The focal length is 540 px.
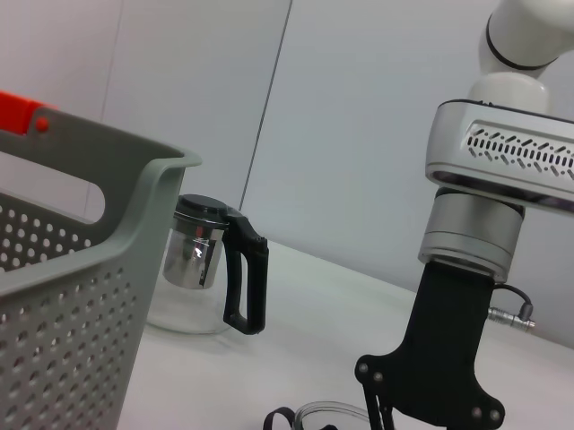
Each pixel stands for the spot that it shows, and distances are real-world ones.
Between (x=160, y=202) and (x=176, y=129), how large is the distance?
0.494m

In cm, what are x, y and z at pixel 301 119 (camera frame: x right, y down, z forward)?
(3.4, -16.6, 91.2)

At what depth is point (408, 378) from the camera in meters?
0.346

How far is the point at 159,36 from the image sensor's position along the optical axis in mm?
655

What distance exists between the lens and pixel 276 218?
955 millimetres

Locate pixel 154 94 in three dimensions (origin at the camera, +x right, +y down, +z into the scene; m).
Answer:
(-0.155, -0.153, 0.672)

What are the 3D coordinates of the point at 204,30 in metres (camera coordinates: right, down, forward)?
(-0.102, -0.250, 0.729)

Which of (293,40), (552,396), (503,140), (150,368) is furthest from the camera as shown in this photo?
(293,40)

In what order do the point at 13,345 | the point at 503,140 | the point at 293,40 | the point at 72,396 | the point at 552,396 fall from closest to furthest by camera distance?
1. the point at 13,345
2. the point at 72,396
3. the point at 503,140
4. the point at 552,396
5. the point at 293,40

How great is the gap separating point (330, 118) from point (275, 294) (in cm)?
33.8

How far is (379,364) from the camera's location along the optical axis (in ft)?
1.160

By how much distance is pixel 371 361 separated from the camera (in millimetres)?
356

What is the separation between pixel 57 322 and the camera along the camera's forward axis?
220mm

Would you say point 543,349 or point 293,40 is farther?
point 293,40

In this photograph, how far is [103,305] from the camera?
0.814ft

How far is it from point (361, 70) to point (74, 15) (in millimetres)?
468

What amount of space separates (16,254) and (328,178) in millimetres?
614

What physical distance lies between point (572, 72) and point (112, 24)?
625mm

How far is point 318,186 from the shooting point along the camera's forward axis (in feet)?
3.025

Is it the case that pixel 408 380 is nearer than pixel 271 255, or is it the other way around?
pixel 408 380

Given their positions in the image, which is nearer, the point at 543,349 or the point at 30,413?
the point at 30,413

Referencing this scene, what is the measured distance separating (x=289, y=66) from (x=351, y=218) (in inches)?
10.68

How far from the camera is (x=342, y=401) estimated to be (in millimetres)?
483
